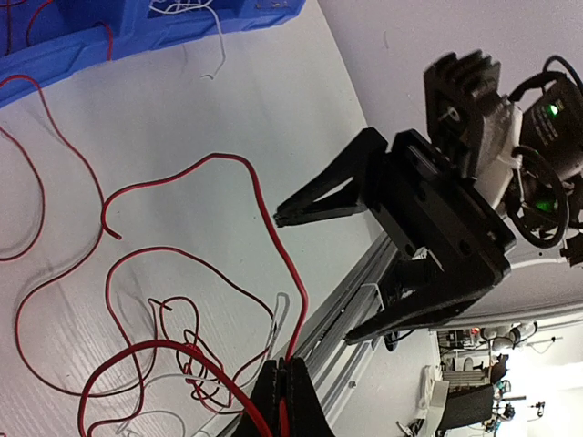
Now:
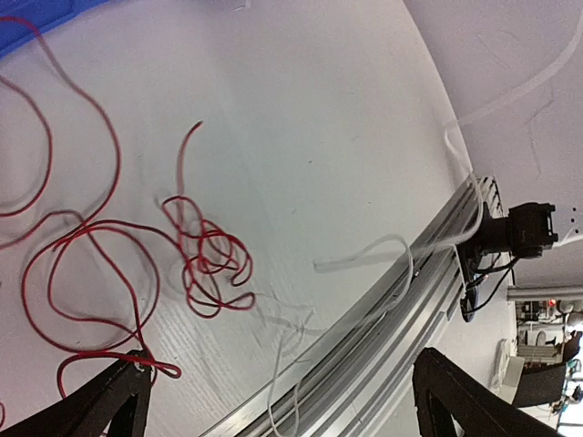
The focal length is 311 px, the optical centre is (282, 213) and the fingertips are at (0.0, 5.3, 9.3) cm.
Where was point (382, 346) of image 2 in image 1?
[313, 376]
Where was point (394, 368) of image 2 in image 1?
[326, 394]
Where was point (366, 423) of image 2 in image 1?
out of view
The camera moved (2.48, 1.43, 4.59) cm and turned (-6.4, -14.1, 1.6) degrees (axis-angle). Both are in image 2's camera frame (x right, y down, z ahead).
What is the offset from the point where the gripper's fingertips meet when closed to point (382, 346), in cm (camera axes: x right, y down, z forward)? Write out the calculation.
In image 1: (313, 376)
Lens distortion: too large to triangulate
Estimated depth ≈ 29.4 cm
Right of the camera ≈ 10.4 cm
Down from the camera ≈ 13.9 cm
From the fingertips = (right, down, depth) - fingertips = (10.4, 13.9, 29.4) - (0.0, 5.3, 9.3) = (10.4, 8.6, 20.1) cm
Would the fingertips close on that exact spot? no
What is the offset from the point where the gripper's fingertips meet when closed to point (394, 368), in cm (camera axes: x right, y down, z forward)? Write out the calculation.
In image 1: (326, 394)
Lens distortion: too large to triangulate
Estimated depth ≈ 29.9 cm
Right of the camera ≈ 12.4 cm
Down from the camera ≈ 17.1 cm
From the fingertips = (right, down, depth) - fingertips = (12.4, 17.1, 29.9) - (0.0, 5.3, 9.3) = (12.4, 11.8, 20.6) cm
Would the fingertips close on that exact spot? no
